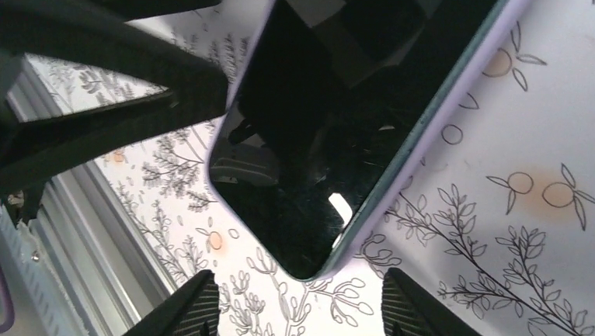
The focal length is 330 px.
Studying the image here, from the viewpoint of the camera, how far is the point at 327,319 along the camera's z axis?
13.2 centimetres

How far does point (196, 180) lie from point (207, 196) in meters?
0.011

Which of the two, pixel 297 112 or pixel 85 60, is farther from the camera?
pixel 297 112

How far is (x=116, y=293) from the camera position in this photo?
0.217m

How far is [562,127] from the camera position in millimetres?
87

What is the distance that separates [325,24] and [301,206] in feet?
0.202

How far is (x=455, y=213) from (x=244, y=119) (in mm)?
82

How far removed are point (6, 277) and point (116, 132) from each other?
365 mm

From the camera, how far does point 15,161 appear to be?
0.278 feet

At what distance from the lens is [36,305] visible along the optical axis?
29.7 cm

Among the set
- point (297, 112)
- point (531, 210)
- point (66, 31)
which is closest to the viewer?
point (66, 31)

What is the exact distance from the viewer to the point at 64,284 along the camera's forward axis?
258mm

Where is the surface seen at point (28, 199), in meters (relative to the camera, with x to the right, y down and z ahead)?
(-0.219, 0.026, 0.268)

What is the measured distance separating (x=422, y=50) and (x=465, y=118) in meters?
0.025

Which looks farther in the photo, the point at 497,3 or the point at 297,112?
the point at 297,112

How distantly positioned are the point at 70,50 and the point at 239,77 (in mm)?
68

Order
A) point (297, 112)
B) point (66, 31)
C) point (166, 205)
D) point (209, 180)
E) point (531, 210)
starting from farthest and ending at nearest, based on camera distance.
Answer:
1. point (166, 205)
2. point (209, 180)
3. point (297, 112)
4. point (531, 210)
5. point (66, 31)

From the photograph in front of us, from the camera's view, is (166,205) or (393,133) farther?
(166,205)

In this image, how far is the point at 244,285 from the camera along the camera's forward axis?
0.510ft

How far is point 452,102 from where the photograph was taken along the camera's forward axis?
9.4cm

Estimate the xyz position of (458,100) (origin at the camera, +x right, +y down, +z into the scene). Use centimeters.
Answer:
(4.8, -2.0, 9.9)

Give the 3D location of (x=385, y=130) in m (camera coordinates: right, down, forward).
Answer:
(0.026, -0.011, 0.100)

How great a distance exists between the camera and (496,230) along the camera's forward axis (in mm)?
97
